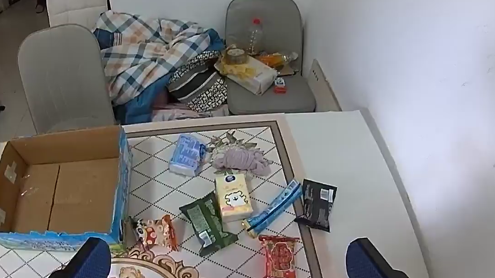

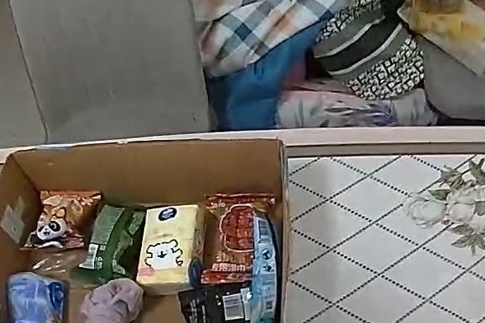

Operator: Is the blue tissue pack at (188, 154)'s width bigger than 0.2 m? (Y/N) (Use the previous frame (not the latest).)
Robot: N.
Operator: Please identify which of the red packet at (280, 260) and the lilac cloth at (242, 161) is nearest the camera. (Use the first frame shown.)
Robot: red packet
